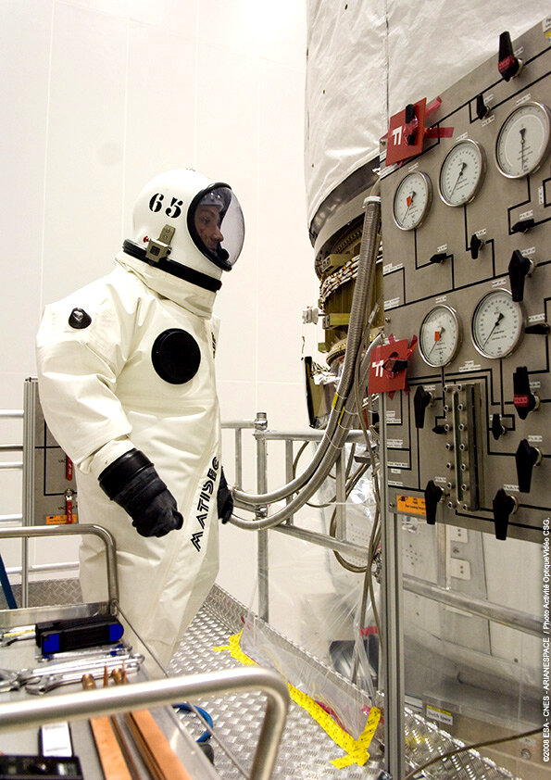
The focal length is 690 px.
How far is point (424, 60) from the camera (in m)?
1.87
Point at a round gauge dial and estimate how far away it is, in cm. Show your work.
Position in the image: (497, 324)
Opposite edges: (493, 357), (502, 290)
Apparent size = sqrt((502 - 493)^2 + (357 - 290)^2) = 68 px
Real size ≈ 15.7 cm
Depth = focal length * real size / apparent size = 690 * 15.7 / 68 = 159.3 cm
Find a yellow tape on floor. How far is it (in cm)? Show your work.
Position in the image: (323, 717)
Opposite edges: (229, 643), (368, 752)
Apparent size = sqrt((368 - 229)^2 + (752 - 643)^2) = 177 px
Real size ≈ 55.7 cm
Depth = focal length * real size / apparent size = 690 * 55.7 / 177 = 217.1 cm
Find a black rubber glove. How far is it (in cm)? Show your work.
Position in the image: (141, 494)
Opposite edges: (114, 460), (169, 530)
Apparent size = sqrt((169 - 114)^2 + (530 - 460)^2) = 89 px
Real size ≈ 26.1 cm
Depth = focal length * real size / apparent size = 690 * 26.1 / 89 = 202.3 cm
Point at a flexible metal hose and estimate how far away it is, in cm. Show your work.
Position in the image: (344, 379)
Opposite edges: (269, 526), (378, 182)
Apparent size = sqrt((378 - 269)^2 + (526 - 182)^2) = 361 px
Real size ≈ 110.4 cm
Depth = focal length * real size / apparent size = 690 * 110.4 / 361 = 211.0 cm
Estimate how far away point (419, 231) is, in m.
1.84
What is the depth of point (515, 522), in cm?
157.7
